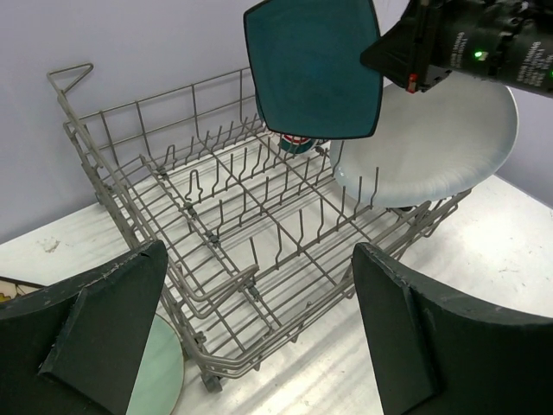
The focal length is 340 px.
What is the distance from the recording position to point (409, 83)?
336 millimetres

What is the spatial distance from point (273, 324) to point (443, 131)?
384 millimetres

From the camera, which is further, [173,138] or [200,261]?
[173,138]

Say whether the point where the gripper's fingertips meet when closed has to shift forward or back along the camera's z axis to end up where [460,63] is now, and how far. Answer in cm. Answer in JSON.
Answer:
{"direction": "forward", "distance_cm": 14.6}

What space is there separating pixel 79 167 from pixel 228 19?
1.199 ft

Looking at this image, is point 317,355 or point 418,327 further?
point 317,355

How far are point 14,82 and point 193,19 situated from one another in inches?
11.00

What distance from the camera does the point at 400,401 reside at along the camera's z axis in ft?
0.308

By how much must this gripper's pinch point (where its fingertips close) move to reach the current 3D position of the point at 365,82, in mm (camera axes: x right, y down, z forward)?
(119, -170, 256)

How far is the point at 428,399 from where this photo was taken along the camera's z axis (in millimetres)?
79

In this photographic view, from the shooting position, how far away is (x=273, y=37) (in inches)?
17.20

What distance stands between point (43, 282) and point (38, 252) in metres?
0.062

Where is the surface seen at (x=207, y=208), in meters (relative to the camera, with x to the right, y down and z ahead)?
(-0.113, -0.004, 0.620)

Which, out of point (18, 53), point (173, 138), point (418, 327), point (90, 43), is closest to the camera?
point (418, 327)

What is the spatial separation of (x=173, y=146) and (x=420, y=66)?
49.4cm

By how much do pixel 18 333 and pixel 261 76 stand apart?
47.0 cm

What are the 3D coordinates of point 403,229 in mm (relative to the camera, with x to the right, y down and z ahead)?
(248, 35, 627)

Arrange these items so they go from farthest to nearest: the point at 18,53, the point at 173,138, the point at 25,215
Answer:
1. the point at 173,138
2. the point at 25,215
3. the point at 18,53

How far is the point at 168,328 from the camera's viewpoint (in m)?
0.476

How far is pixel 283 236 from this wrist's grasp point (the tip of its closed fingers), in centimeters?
45.4

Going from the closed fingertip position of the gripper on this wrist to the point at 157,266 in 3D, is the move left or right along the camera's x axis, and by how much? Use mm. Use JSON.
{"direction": "left", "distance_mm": 41}

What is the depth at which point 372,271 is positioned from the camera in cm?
11.9

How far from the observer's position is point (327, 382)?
0.457m

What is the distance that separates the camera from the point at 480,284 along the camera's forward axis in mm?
572

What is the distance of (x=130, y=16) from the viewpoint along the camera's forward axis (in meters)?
0.490

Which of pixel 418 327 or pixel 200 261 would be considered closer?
pixel 418 327

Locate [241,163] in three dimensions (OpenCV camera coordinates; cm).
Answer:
(-5.9, -9.8, 71.0)
